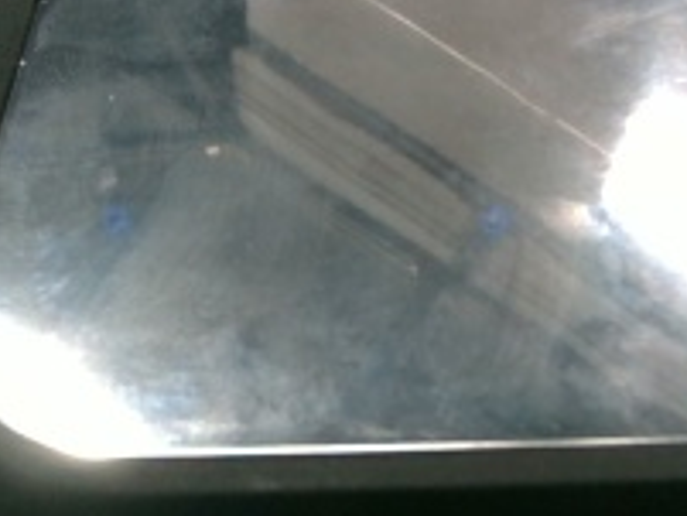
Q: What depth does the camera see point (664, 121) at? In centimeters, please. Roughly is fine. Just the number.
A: 8
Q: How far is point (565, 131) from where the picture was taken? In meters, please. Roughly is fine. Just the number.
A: 0.08
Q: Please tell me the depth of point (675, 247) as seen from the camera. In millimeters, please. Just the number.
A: 72
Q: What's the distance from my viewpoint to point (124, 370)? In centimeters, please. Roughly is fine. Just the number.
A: 6
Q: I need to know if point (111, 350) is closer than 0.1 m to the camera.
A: yes
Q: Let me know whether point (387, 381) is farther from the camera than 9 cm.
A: no
